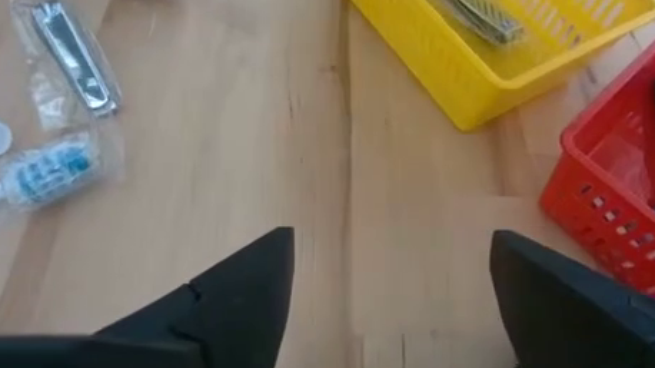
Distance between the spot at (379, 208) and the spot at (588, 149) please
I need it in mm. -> 110
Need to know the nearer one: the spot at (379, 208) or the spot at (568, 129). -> spot at (568, 129)
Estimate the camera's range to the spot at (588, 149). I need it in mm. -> 222
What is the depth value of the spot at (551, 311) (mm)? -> 78
